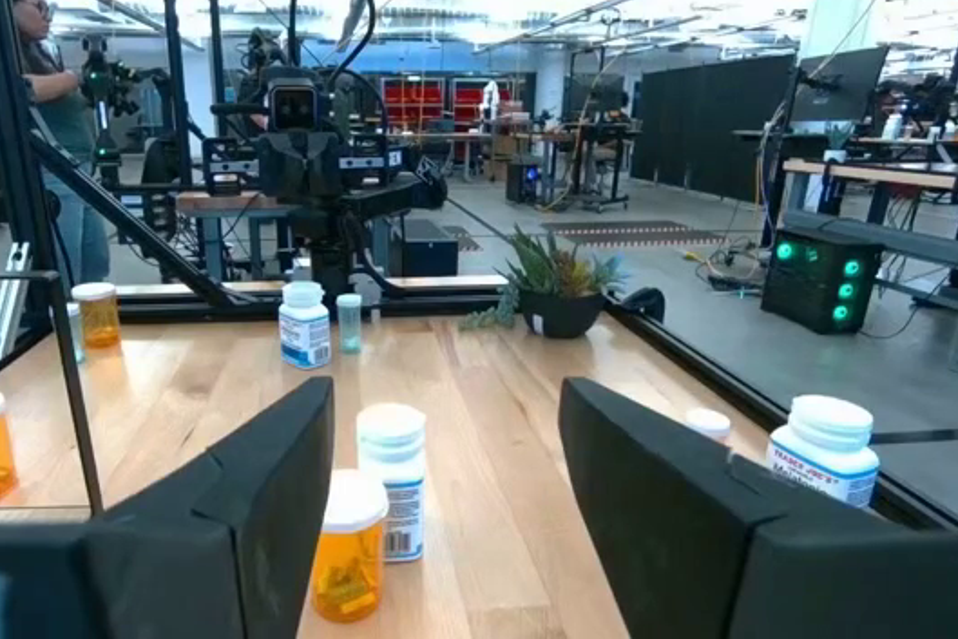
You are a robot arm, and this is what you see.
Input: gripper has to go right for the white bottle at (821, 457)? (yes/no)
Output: Yes.
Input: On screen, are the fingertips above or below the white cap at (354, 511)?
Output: Above.
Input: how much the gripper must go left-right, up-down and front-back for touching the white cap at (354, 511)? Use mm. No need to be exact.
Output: 32 mm to the left, 137 mm down, 139 mm forward.
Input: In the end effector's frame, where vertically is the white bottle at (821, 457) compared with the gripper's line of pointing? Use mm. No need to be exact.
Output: 144 mm down.
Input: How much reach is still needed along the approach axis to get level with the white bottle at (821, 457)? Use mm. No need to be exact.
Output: 195 mm.
